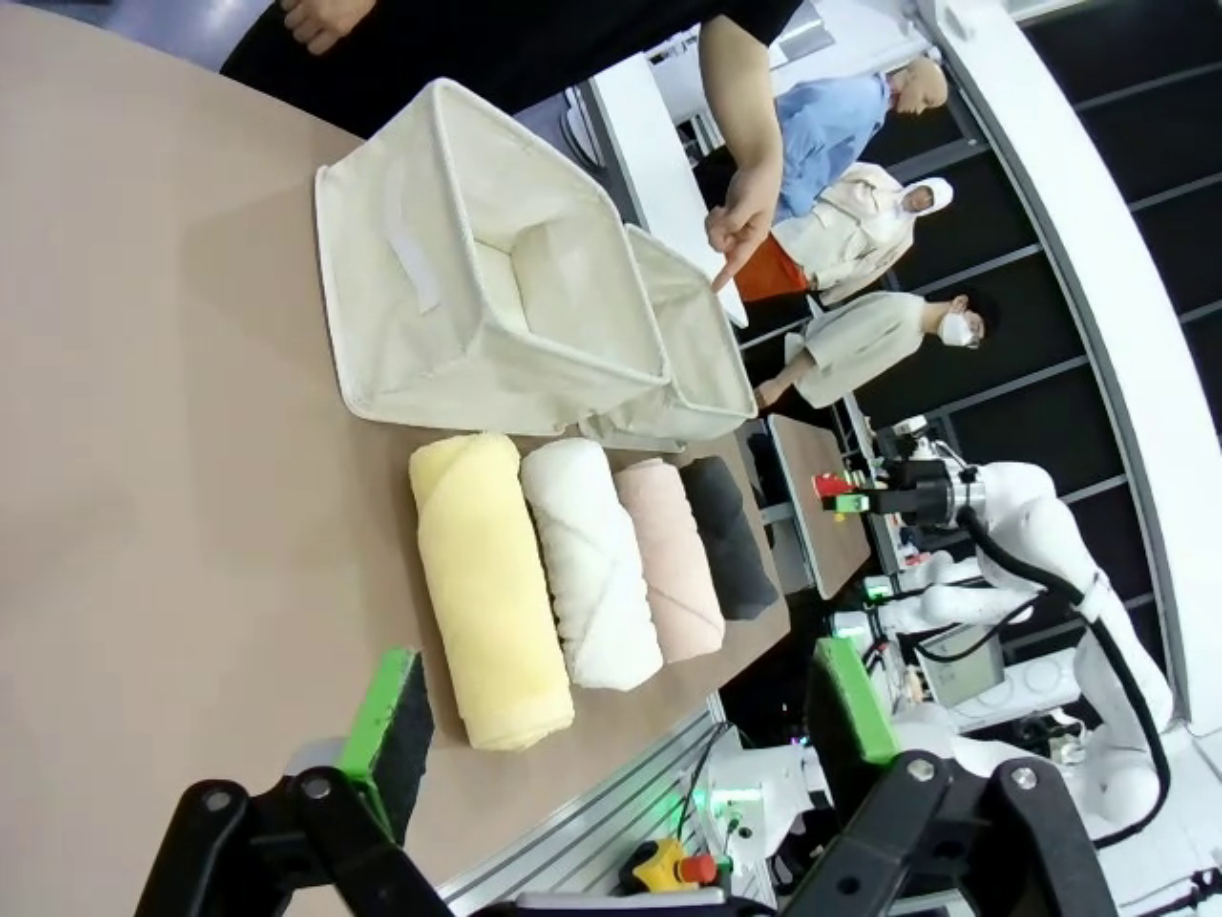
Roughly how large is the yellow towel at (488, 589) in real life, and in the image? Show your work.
Physical size ≈ 21.0 cm
Edge pixels: (455, 439), (523, 748)
Size in pixels = √((523 − 455)² + (748 − 439)²) = 316 px
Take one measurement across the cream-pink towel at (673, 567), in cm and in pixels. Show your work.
Physical size ≈ 20.6 cm
Edge pixels: (645, 463), (698, 655)
Size in pixels = √((698 − 645)² + (655 − 463)²) = 199 px
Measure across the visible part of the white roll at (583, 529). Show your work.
Physical size ≈ 20.8 cm
Edge pixels: (562, 442), (623, 689)
Size in pixels = √((623 − 562)² + (689 − 442)²) = 254 px
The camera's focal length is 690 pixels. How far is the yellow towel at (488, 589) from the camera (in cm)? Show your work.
Depth = focal length × physical size / size in pixels = 690 × 21.0 / 316 = 45.9 cm
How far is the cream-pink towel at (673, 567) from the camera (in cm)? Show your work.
Depth = focal length × physical size / size in pixels = 690 × 20.6 / 199 = 71.4 cm
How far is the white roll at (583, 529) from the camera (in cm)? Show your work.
Depth = focal length × physical size / size in pixels = 690 × 20.8 / 254 = 56.5 cm
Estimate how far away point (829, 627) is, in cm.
194.5
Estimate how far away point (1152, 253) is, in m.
3.12
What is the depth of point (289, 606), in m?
0.36
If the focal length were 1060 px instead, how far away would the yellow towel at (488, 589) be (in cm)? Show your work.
Depth = focal length × physical size / size in pixels = 1060 × 21.0 / 316 = 70.4 cm
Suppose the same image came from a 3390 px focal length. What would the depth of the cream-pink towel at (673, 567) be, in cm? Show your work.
Depth = focal length × physical size / size in pixels = 3390 × 20.6 / 199 = 350.9 cm
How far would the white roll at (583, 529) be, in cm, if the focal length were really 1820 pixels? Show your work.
Depth = focal length × physical size / size in pixels = 1820 × 20.8 / 254 = 149.0 cm
